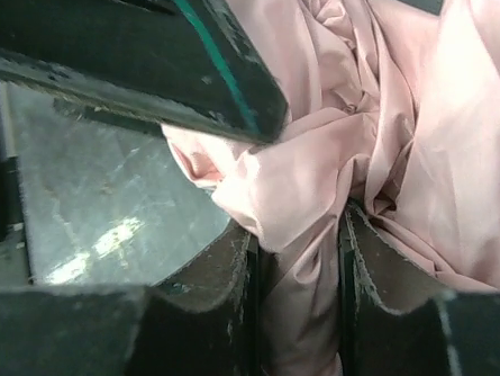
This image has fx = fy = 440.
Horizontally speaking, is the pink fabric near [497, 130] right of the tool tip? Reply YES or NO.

YES.

